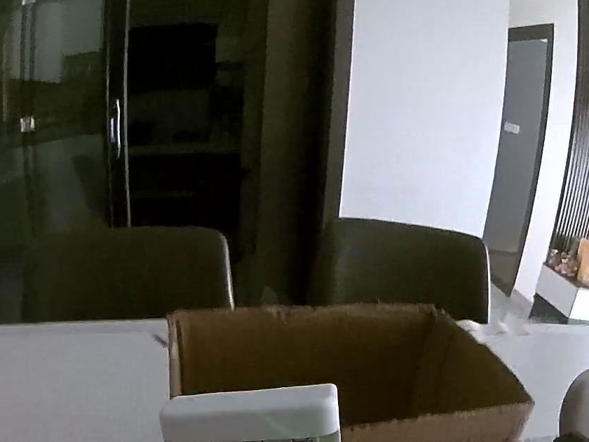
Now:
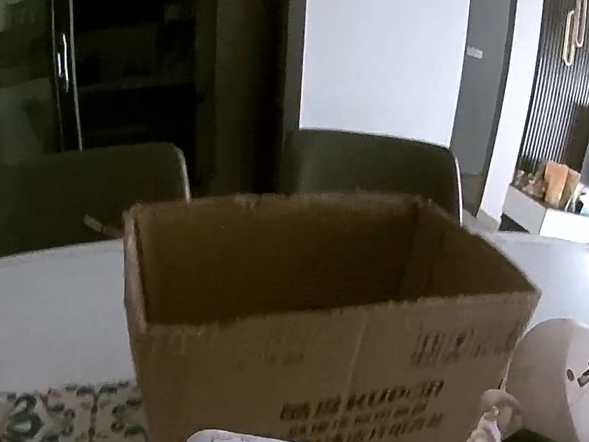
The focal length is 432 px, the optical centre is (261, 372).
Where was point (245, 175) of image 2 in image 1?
[286, 250]
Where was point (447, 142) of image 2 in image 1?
[480, 226]
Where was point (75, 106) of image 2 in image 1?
[125, 171]
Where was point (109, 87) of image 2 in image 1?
[159, 150]
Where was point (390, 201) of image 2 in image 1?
[411, 313]
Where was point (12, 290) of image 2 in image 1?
[57, 356]
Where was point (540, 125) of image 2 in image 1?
[573, 201]
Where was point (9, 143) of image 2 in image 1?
[59, 199]
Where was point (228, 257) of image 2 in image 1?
[261, 360]
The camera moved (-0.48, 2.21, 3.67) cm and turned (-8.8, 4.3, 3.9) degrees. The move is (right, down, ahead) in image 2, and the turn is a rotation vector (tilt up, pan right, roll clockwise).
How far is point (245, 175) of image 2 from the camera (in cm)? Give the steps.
Same point in image 1: (286, 250)
Lens distortion: too large to triangulate
Depth by eye: about 154.5 cm
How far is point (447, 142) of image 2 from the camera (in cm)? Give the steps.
Same point in image 1: (480, 226)
Lens distortion: too large to triangulate
Depth by eye: about 134.0 cm
